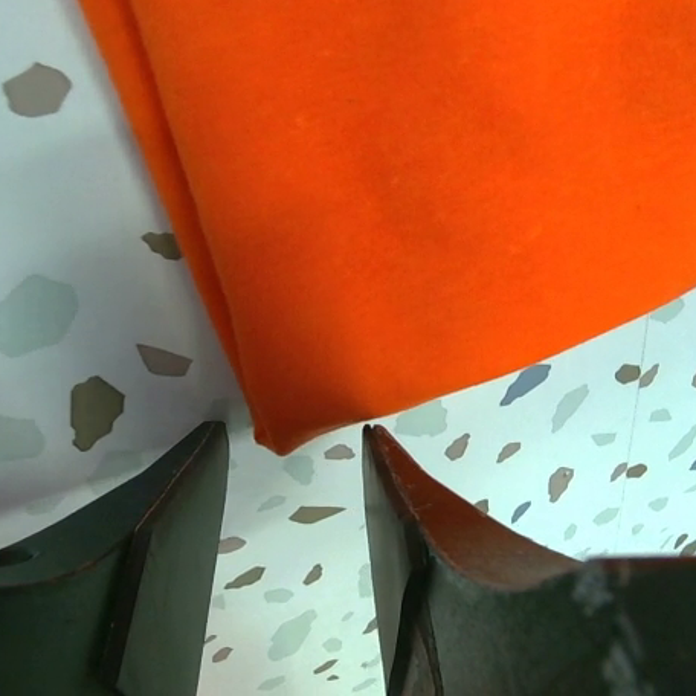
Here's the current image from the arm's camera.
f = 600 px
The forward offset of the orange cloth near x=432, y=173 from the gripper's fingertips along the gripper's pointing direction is 19 millimeters.
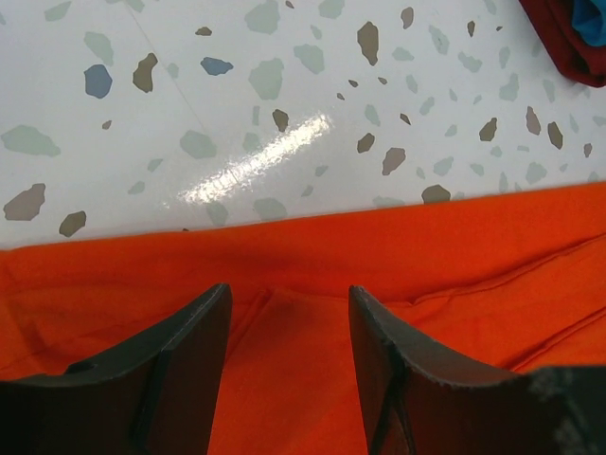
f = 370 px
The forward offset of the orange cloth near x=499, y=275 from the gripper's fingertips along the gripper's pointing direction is 60 millimeters.
